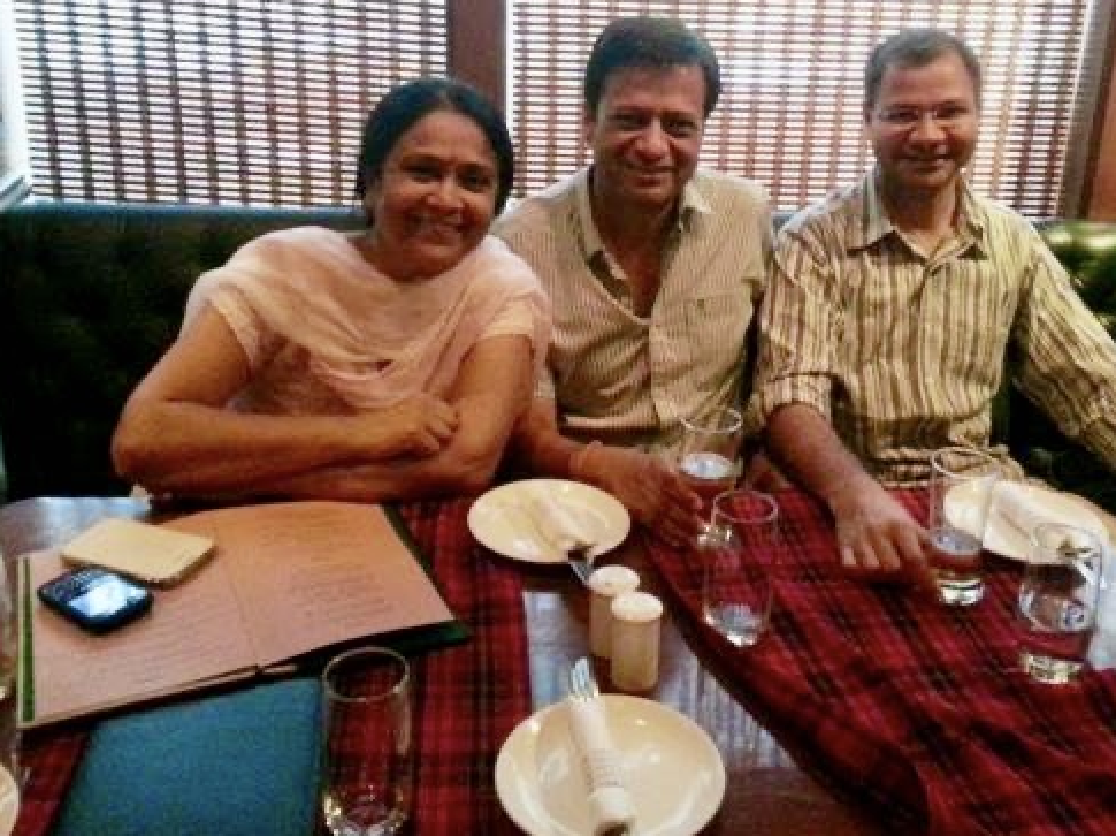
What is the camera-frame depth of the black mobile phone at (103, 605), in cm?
110.4
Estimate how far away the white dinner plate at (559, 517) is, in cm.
138.1
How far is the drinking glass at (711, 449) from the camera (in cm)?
135.6
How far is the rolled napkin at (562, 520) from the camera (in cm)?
133.8
